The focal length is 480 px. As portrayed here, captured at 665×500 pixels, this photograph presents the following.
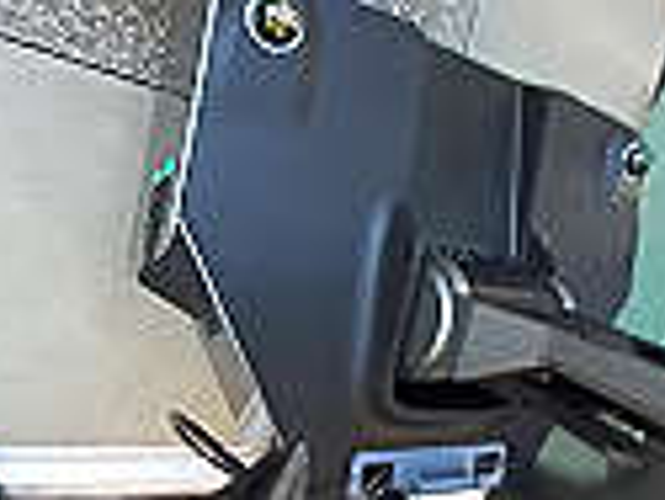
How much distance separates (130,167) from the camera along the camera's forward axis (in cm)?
68.9

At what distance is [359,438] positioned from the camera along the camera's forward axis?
484 mm

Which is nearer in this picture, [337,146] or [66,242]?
[337,146]

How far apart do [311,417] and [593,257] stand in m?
0.445

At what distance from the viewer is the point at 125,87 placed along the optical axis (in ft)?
2.181

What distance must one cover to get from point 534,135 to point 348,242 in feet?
0.992

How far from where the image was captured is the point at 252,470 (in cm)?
12.0

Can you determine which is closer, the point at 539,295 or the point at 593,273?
the point at 539,295

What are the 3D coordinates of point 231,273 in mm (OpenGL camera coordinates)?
(-88, -21, -432)

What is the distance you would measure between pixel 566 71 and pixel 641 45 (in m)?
0.235

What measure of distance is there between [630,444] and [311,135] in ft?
1.132

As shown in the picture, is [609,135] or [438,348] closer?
[438,348]

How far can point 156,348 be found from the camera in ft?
2.430

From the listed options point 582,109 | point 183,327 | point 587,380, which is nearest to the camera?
point 587,380

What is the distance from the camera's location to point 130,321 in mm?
723

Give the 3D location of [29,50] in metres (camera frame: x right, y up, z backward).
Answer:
(-0.368, 0.244, -0.622)

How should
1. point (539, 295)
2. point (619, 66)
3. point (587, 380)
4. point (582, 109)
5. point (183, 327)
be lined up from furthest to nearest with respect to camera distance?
point (619, 66) → point (183, 327) → point (582, 109) → point (539, 295) → point (587, 380)

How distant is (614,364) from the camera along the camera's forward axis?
0.262 meters

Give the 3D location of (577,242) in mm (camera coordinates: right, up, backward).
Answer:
(327, 11, -620)

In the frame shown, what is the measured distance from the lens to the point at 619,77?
38.99 inches

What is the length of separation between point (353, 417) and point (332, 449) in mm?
36

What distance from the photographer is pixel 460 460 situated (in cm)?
53.4

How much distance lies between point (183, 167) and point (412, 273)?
0.743 ft
